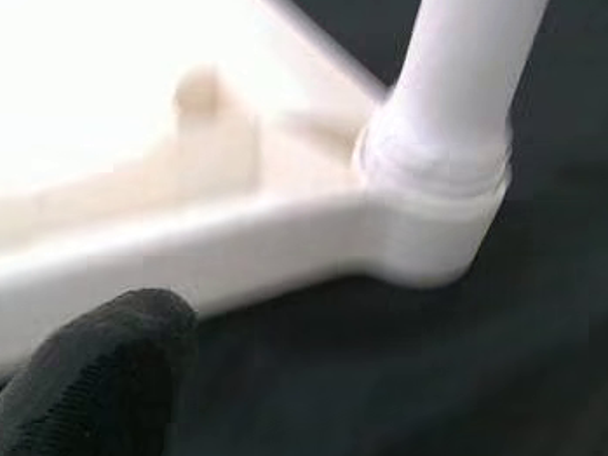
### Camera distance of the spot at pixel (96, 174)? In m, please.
0.243 metres.

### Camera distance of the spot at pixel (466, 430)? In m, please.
0.223 metres.

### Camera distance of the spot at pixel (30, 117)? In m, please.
0.291 metres.

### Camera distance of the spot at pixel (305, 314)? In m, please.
0.239 metres.

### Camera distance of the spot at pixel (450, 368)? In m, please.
0.231 metres.

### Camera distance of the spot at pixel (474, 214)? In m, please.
0.236 metres.

